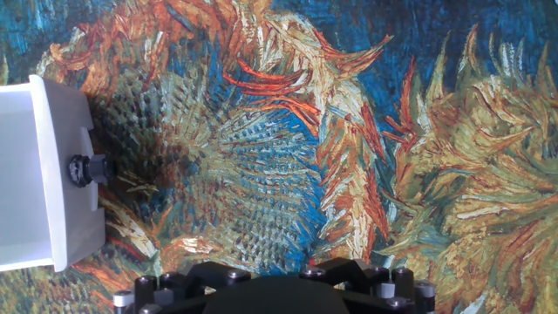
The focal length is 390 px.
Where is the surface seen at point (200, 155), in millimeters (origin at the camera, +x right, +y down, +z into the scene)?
(-89, 3, 428)

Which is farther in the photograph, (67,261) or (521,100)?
(521,100)

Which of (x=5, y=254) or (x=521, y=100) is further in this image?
(x=521, y=100)

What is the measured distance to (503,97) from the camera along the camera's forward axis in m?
0.431

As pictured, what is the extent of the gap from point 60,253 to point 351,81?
1.063 ft

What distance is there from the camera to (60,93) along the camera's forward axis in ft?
1.200

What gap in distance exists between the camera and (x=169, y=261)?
1.398ft

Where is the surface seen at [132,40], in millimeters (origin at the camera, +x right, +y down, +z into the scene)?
(-161, -122, 427)

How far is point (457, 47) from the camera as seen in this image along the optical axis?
16.92 inches

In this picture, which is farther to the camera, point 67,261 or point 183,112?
point 183,112

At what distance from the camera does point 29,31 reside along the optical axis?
0.425 meters

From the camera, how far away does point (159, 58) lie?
1.403 feet

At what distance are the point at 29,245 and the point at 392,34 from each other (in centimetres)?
44.4

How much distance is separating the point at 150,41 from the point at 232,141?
140mm

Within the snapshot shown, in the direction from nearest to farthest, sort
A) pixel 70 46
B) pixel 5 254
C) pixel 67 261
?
pixel 67 261 < pixel 5 254 < pixel 70 46

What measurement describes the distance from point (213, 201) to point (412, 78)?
0.255m

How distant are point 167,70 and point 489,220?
385mm

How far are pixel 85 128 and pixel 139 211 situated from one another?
0.102m

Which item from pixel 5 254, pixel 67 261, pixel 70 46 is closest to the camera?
pixel 67 261

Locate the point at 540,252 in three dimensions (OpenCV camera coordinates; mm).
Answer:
(282, 109, 432)

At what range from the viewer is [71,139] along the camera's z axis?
0.369m

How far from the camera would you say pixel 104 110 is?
1.400ft

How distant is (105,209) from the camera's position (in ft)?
1.395
